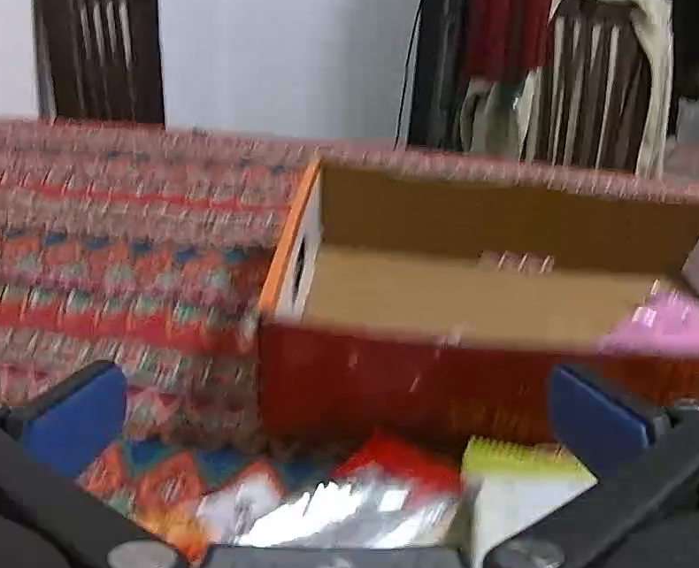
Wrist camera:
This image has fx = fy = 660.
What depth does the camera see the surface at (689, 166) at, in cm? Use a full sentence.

From the lens, the surface at (689, 166) is about 341.7 cm away.

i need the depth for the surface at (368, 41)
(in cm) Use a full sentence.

From the viewpoint of this photo, the surface at (368, 41) is 197.0 cm away.

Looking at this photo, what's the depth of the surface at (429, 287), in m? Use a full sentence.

The distance between the lens and the surface at (429, 287) is 0.480 m.

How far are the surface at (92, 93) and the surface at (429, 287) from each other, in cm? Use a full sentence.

In the real scene, the surface at (92, 93) and the surface at (429, 287) are separated by 75.9 cm, point to point.

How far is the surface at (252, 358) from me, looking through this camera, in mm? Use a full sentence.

From the lens, the surface at (252, 358) is about 379 mm away.

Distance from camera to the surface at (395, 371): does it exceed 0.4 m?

no

